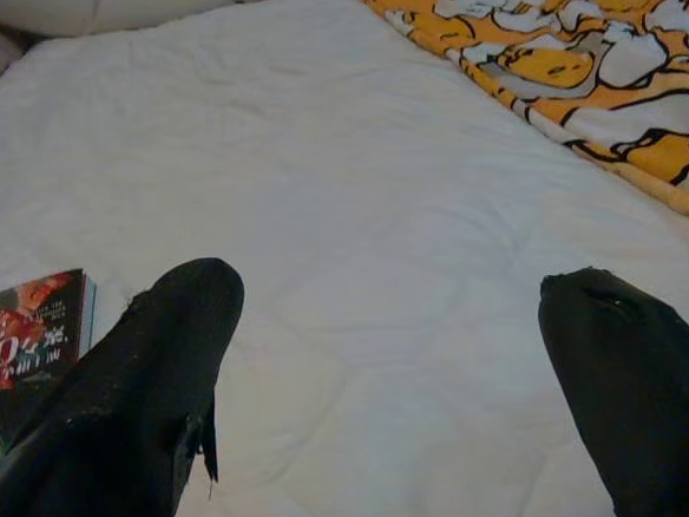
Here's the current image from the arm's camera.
**Question:** How far from the camera would you say the point at <30, 178> is in centimeters?
**Answer:** 58.2 centimeters

**Question:** From this vantage point, how far off is the point at <596, 111> in centimeters?
**Answer:** 48.9 centimeters

**Question:** Please tell me the depth of the point at <471, 437> as seen from the camera. In centimeters, please.
**Answer:** 28.6 centimeters

**Question:** Where along the depth axis is the point at <306, 423>, counting from the camera in centimeters?
**Answer:** 30.3 centimeters

**Question:** What depth does the camera see the point at <26, 216> at in centimeters?
**Answer:** 52.1 centimeters

**Question:** Estimate how far from the lens the point at <563, 23> is. In centimeters, please.
**Answer:** 68.6 centimeters

**Question:** What depth would a depth sensor at the camera report for the point at <435, 506> in centimeters?
**Answer:** 26.6 centimeters

